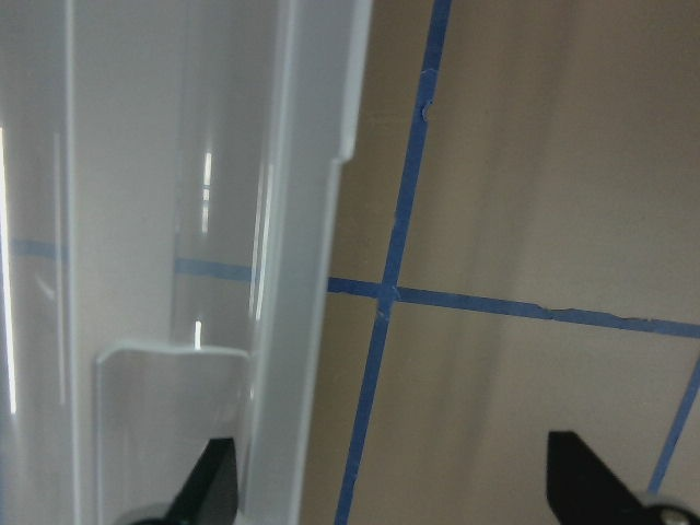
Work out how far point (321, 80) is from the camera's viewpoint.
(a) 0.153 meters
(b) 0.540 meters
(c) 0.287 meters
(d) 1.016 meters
(c)
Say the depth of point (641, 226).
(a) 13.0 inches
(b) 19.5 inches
(a)
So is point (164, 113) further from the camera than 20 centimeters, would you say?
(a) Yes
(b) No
(a)
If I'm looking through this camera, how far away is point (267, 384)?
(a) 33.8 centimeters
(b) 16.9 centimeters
(a)
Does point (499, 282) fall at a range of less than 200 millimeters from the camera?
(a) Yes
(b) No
(b)
